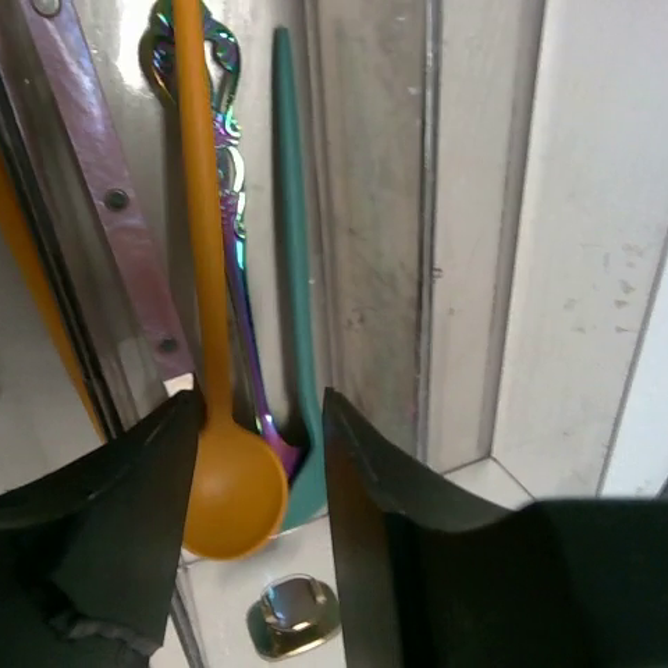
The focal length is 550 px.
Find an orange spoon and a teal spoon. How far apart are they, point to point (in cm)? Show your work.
Orange spoon: at (241, 487), depth ≈ 17.9 cm
Teal spoon: at (308, 487), depth ≈ 20.4 cm
Difference in the image plane ≈ 2.4 cm
Depth difference = 20.4 - 17.9 = 2.5 cm
Total distance = sqrt(difference in the image plane^2 + depth difference^2) = sqrt(2.4^2 + 2.5^2) = 3.5 cm
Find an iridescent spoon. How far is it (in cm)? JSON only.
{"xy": [160, 35], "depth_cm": 13.7}
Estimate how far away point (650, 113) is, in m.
0.145
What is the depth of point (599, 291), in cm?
17.7
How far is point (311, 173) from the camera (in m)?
0.167
